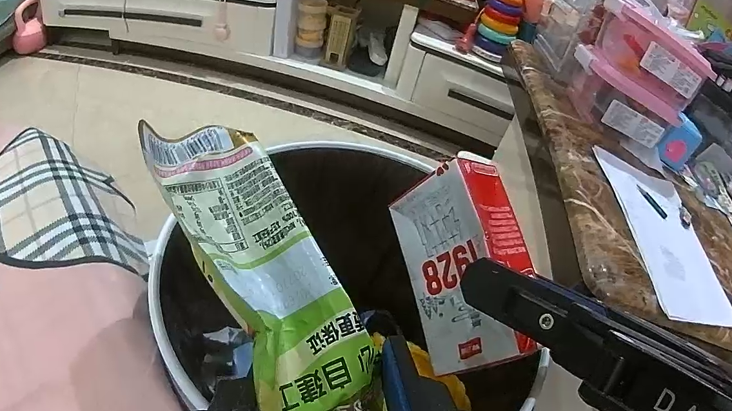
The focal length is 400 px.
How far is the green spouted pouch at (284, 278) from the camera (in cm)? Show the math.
Physical size ≈ 3.0 cm
Opposite edges: (226, 306), (325, 260)
Size in the image = √((325 - 226)² + (306 - 260)²) = 109 px
Depth = focal length · physical size / size in the image = 400 · 3.0 / 109 = 11.0 cm
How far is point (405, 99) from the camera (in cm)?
110.5
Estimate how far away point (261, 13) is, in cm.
103.7
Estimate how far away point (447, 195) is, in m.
0.158
